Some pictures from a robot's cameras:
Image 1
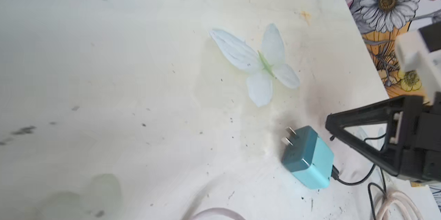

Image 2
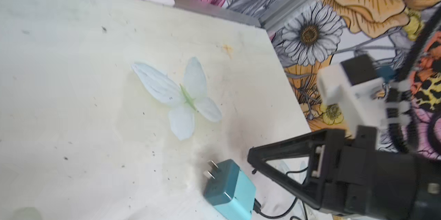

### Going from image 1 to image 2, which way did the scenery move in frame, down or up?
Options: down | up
down

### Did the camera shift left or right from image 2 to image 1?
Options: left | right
left

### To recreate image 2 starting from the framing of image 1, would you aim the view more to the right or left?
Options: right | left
right

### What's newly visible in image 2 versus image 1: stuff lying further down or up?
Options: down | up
up

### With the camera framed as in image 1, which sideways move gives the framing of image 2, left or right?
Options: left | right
right

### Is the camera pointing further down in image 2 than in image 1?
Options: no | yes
no

